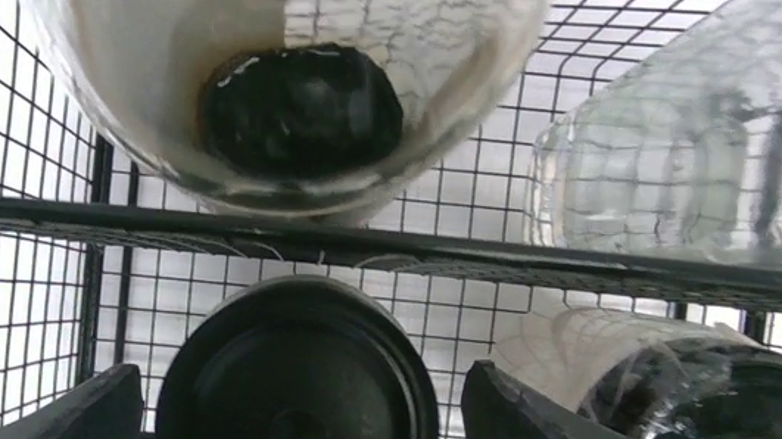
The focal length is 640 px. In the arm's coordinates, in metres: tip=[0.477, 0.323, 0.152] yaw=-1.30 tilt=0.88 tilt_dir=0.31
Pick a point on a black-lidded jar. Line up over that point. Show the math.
Black-lidded jar: pixel (296, 405)
Going straight down, the gripper lands at: (303, 376)
Offset right in the picture ≈ 0.000 m
Offset up in the picture ≈ -0.003 m
Picture right, in the arm's axes = (cos(yaw), sin(yaw)) = (cos(-1.30), sin(-1.30)) = (0.267, -0.964)
Picture up, in the arm's axes = (-sin(yaw), cos(yaw)) = (0.964, 0.267)
Move = offset right * picture right + offset up * picture up = 0.000 * (0.267, -0.964) + (-0.003) * (0.964, 0.267) = (-0.003, -0.001) m
Target = tip + move = (0.477, 0.323) + (-0.003, -0.001) = (0.474, 0.322) m
Length of the move = sqrt((-0.003)^2 + (-0.001)^2) = 0.003 m
Lined up already (within 0.02 m)? 0.003 < 0.02, so yes
